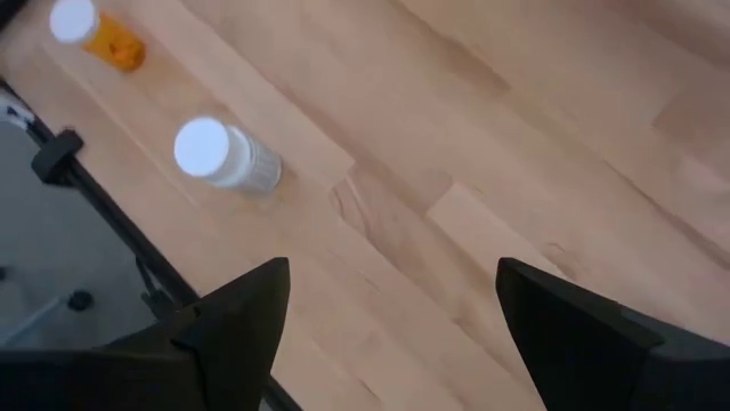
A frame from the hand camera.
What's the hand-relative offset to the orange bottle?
left 10.2 inches, up 3.6 inches and forward 10.4 inches

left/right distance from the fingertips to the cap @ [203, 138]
left 4.9 inches

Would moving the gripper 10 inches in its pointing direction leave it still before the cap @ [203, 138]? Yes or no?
no

